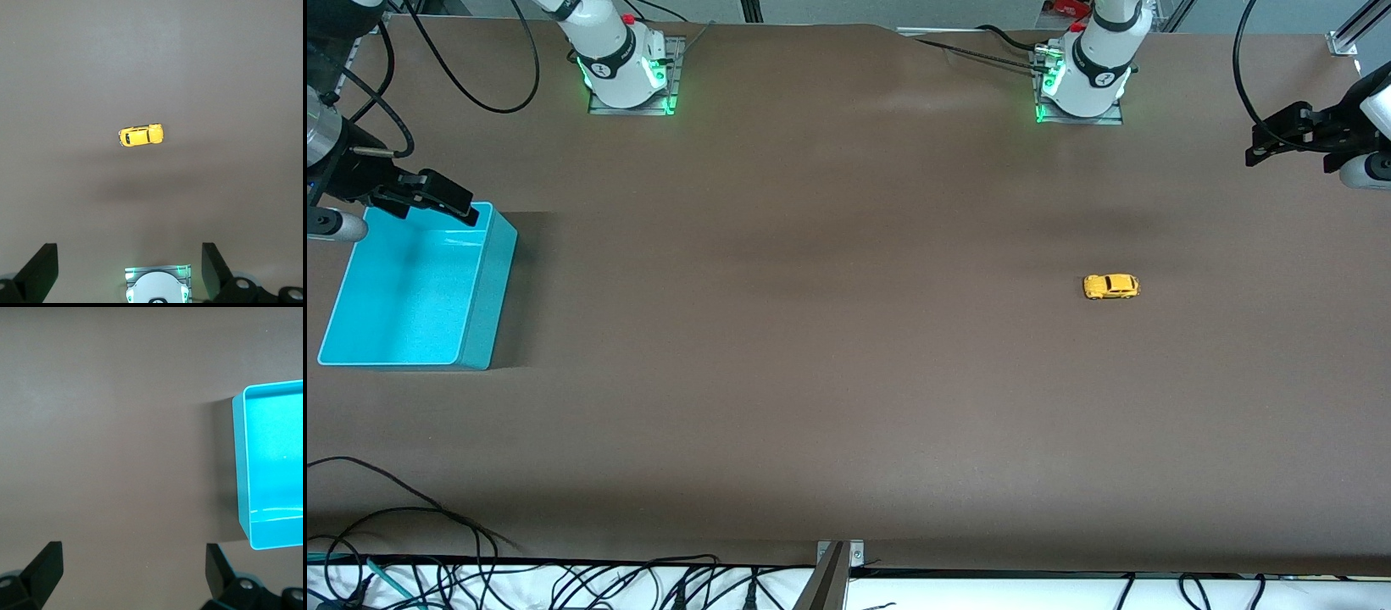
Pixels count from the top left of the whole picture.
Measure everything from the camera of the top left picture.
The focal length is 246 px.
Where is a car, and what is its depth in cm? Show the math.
Position in the image: (141, 135)
Endpoints: (119, 138), (163, 132)
Span in the image = √((163 - 119)² + (138 - 132)²) = 44 px
Real span ≈ 10.7 cm
Distance = focal length · real span / span in the image = 246 · 10.7 / 44 = 59.8 cm
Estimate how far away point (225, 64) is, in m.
0.572
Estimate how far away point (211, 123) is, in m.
0.609
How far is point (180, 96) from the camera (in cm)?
59.1
